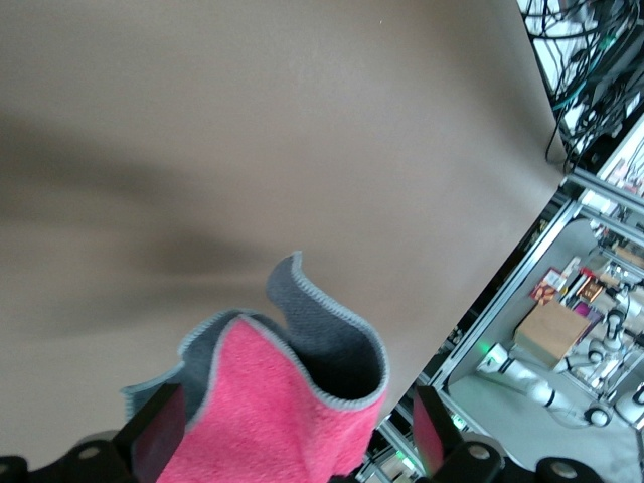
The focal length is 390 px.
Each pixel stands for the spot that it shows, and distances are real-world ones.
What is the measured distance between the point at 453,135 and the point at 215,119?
425 mm

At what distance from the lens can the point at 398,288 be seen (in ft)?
2.824

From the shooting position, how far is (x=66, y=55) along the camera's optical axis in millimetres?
250

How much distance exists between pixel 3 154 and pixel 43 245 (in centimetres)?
7.9

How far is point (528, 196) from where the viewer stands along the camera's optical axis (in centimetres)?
111.9

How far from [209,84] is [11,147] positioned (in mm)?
147

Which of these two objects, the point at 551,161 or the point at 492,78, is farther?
the point at 551,161

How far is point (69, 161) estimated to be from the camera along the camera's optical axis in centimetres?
28.6

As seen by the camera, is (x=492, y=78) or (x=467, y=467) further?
(x=492, y=78)

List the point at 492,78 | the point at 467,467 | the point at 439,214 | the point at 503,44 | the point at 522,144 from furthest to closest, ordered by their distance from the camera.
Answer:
the point at 522,144
the point at 439,214
the point at 492,78
the point at 503,44
the point at 467,467

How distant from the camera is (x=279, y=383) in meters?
0.208

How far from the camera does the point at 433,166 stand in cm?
64.8

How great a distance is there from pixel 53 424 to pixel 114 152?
0.322 m

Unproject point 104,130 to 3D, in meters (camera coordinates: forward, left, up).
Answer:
(0.290, 0.165, 0.087)

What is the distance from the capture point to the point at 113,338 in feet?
1.342

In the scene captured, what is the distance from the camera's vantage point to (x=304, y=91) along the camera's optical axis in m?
0.389

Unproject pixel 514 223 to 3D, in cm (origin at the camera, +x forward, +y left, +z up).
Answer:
(118.3, -57.7, 6.7)

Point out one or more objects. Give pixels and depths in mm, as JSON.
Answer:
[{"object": "towel", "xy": [287, 401], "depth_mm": 205}]
